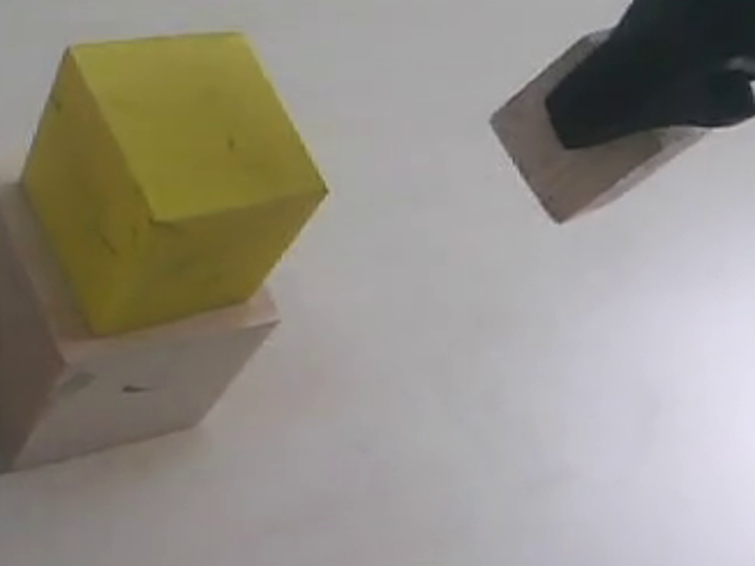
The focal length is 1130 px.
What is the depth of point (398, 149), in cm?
55.6
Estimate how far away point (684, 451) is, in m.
0.535
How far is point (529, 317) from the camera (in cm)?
53.8
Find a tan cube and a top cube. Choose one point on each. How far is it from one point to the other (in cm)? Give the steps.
Tan cube: pixel (70, 393), depth ≈ 36.0 cm
Top cube: pixel (172, 181), depth ≈ 30.1 cm
Gap across the image ≈ 6.4 cm
Depth gap = 36.0 − 30.1 = 5.9 cm
Distance = √(gap across the image² + depth gap²) = √(6.4² + 5.9²) = 8.7 cm
